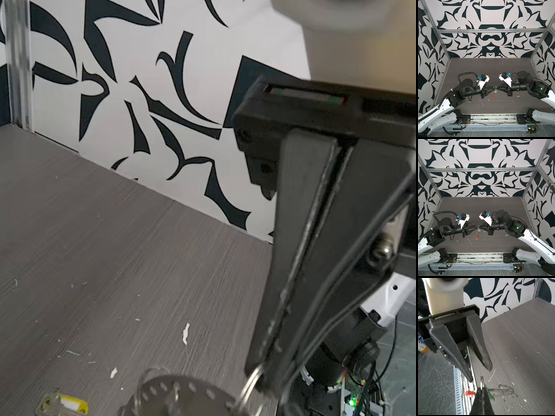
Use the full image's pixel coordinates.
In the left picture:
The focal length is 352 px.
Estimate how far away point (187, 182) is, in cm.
80.7
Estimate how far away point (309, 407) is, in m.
0.46
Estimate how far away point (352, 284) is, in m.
0.14
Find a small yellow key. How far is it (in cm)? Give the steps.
Pixel: (62, 408)
Opposite edges: (37, 405), (88, 408)
Apparent size = sqrt((88 - 37)**2 + (408 - 405)**2) = 51 px
True size ~ 5.5 cm
Depth = focal length * true size / apparent size = 352 * 5.5 / 51 = 38.0 cm
